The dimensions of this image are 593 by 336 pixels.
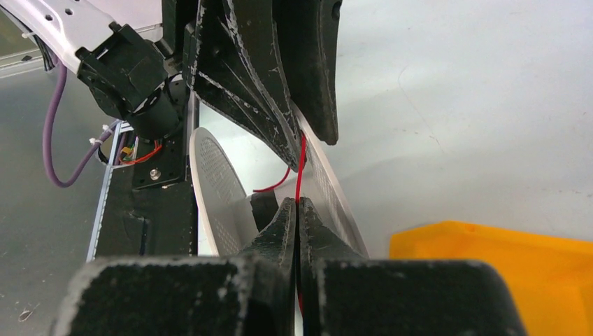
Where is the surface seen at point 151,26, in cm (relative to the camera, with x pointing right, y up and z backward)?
(-30.6, 29.5, -61.8)

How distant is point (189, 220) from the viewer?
1.183 ft

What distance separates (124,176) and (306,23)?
365mm

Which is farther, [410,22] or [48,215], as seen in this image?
[410,22]

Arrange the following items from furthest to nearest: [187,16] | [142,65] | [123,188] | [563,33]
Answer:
[563,33] > [123,188] > [142,65] > [187,16]

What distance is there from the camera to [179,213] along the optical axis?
367mm

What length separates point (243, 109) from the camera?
0.18m

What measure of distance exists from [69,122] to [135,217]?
0.838ft

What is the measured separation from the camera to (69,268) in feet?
1.14

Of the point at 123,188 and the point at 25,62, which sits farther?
the point at 25,62

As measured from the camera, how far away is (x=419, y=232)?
0.26 meters

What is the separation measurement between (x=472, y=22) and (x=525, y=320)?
44.6 cm

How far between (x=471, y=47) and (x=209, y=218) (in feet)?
1.59

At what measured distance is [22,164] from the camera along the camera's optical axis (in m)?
0.46

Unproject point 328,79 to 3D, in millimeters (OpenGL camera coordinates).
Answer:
(16, 49, -165)

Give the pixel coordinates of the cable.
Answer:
[301, 169]

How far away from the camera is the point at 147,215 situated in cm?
37.1

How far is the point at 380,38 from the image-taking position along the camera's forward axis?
49.8 centimetres
